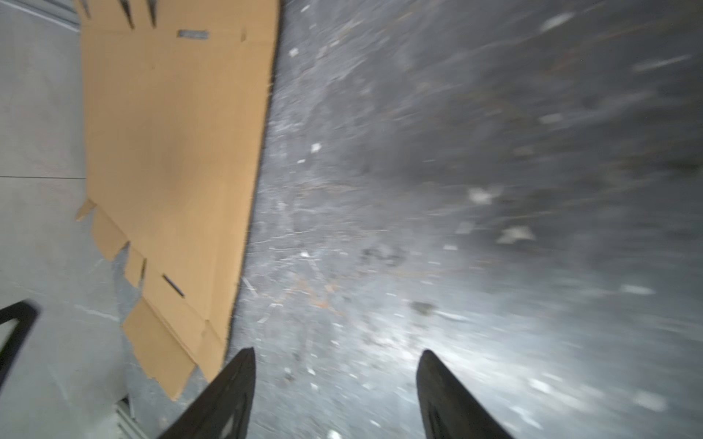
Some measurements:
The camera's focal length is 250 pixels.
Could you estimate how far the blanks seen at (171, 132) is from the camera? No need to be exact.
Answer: Roughly 29 centimeters from the viewpoint.
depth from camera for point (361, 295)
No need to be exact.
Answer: That's 18 centimeters.
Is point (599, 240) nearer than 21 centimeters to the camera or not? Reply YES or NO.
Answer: YES
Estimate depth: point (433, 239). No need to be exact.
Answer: 15 centimeters, roughly.
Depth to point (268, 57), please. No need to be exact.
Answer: Roughly 19 centimeters.
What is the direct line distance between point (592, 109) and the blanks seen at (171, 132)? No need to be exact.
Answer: I'd say 35 centimeters.
